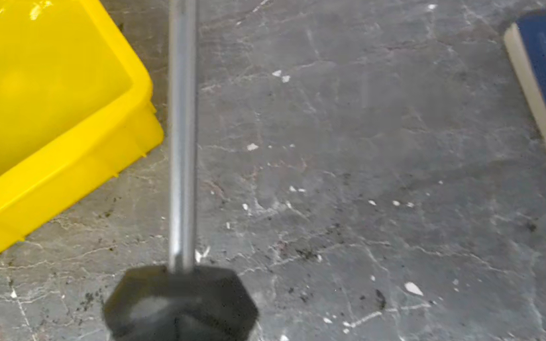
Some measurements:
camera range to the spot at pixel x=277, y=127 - 30.1 centimeters.
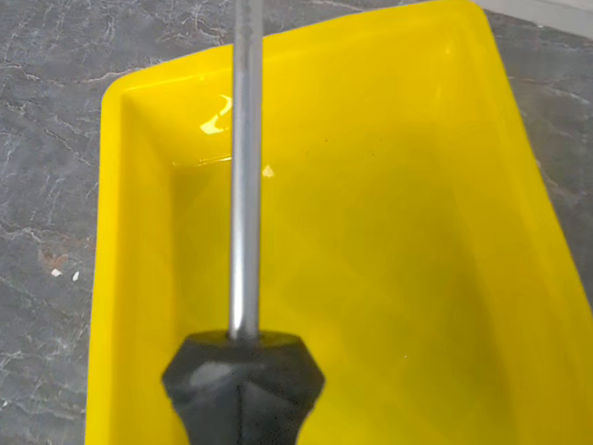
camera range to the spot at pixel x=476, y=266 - 23.7 centimeters.
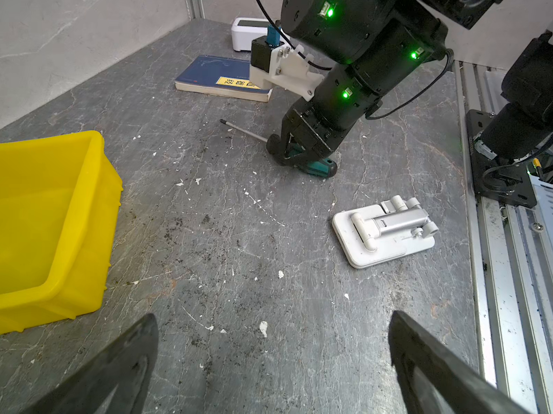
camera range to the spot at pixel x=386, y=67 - 20.0 centimeters.
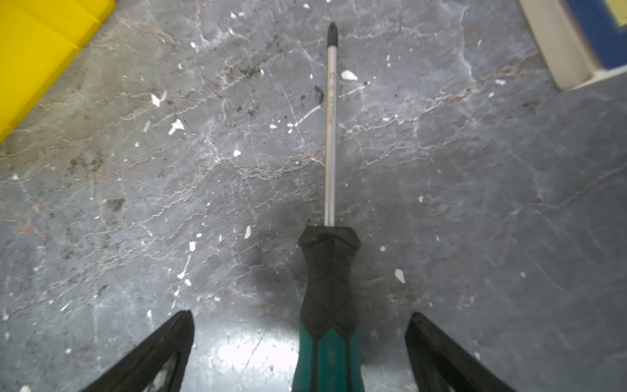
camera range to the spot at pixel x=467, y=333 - 10.3 centimeters.
